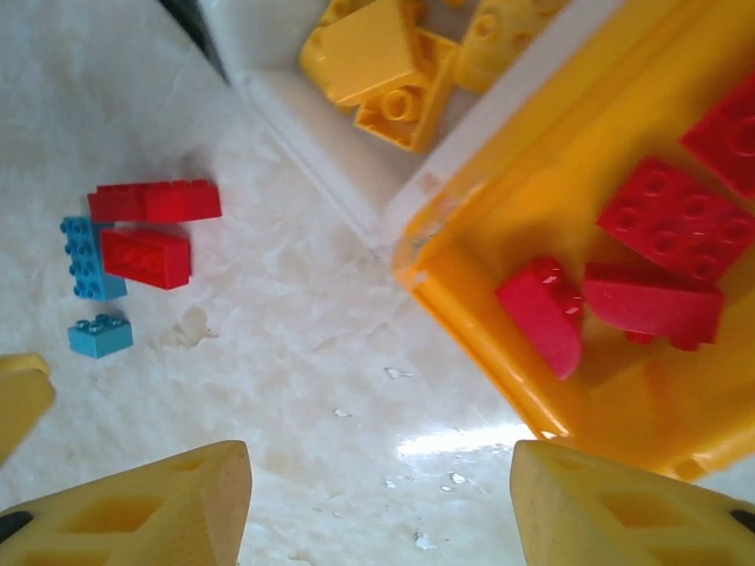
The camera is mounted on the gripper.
As seen in the photo, from the gripper the long red brick seen at (153,201) is off to the left.
toward the blue toy brick seen at (85,254), the camera-relative depth direction for the orange bin seen at (472,318): farther
The sideways direction that takes the gripper away from the blue toy brick seen at (85,254) is right.
The side of the image the long red brick seen at (153,201) must move toward to reach the white bin seen at (342,142) is the right.
For the small blue brick seen at (99,336) versus the white bin seen at (342,142) in the camera frame, the vertical direction is down.
The white bin seen at (342,142) reaches the shorter red brick seen at (145,256) after moving, by the camera's directions, 13.9 cm to the left, 4.8 cm down and 9.0 cm forward.
